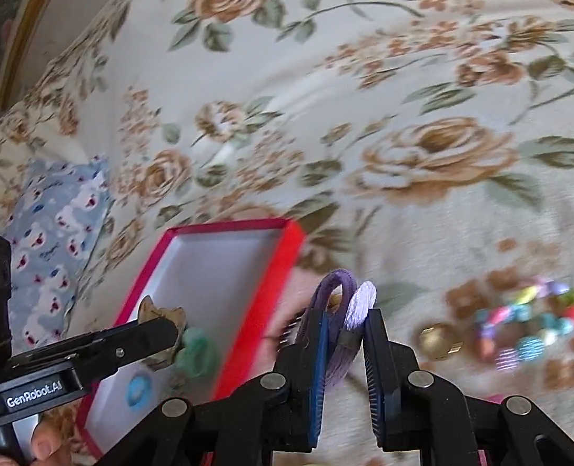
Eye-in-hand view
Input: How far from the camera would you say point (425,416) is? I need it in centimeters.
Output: Approx. 5.9 centimeters.
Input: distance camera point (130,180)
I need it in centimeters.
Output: Approx. 65.4 centimeters.
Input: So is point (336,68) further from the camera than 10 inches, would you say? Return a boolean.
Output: True
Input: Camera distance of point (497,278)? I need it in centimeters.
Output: Approx. 15.5 centimeters.
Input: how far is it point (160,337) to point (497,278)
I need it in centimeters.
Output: Approx. 18.5 centimeters.
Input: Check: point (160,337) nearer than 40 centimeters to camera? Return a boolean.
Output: True
